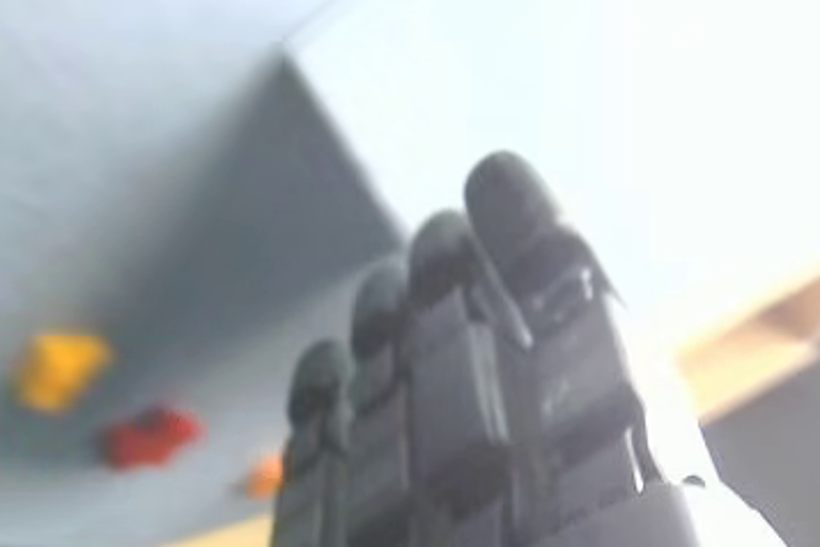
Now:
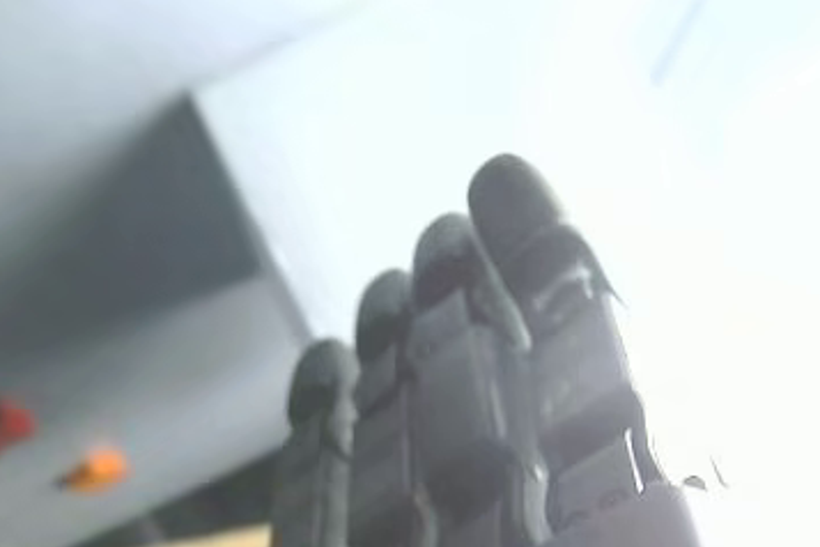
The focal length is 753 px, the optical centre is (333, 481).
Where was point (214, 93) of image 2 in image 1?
[308, 46]
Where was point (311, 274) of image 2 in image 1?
[419, 209]
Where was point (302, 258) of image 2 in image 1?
[408, 194]
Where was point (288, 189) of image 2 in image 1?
[389, 126]
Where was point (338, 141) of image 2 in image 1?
[439, 65]
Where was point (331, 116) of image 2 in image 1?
[430, 41]
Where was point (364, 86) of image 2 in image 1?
[462, 3]
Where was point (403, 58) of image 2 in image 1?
out of view
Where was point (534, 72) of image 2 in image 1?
out of view
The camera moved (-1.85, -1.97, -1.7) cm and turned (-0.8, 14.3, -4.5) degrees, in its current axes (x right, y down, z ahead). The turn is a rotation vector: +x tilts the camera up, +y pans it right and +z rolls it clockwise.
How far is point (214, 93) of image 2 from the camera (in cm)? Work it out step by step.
Same point in image 1: (308, 46)
Lens distortion: small
Without the rotation = (308, 46) rotated by (0.8, -14.3, 4.5) degrees = (150, 8)
Shift in y = 8 - 93 = -85 px
Pixels from centre = 8 - 481 = -473 px
Depth = (focal length * move down - pixels from centre * move ahead) / shift = (753 * (-1.97) - (-473) * (-1.7)) / (-85) = (-1483.41 - 804.1) / (-85) = -2287.51 / (-85) = 26.9 cm
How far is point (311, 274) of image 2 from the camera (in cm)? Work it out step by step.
Same point in image 1: (419, 209)
Lens distortion: small
Without the rotation = (419, 209) rotated by (0.8, -14.3, 4.5) degrees = (252, 197)
Shift in y = 197 - 274 = -77 px
Pixels from centre = 197 - 481 = -284 px
Depth = (focal length * move down - pixels from centre * move ahead) / shift = (753 * (-1.97) - (-284) * (-1.7)) / (-77) = (-1483.41 - 482.8) / (-77) = -1966.21 / (-77) = 25.5 cm
